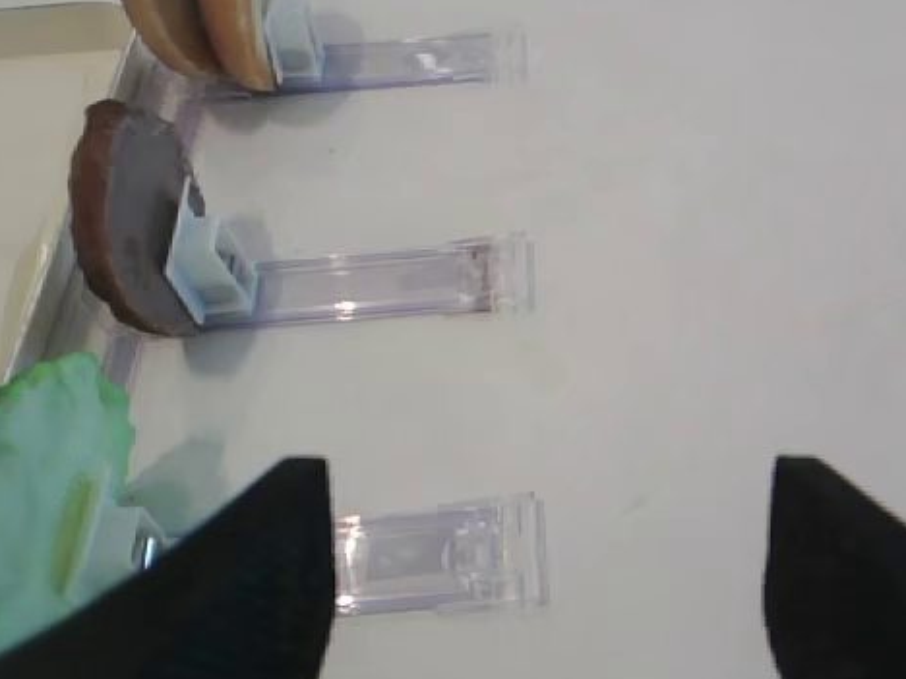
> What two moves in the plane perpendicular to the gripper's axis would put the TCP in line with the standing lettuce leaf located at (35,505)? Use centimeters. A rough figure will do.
left 14 cm and down 8 cm
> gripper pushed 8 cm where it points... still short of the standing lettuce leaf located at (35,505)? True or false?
true
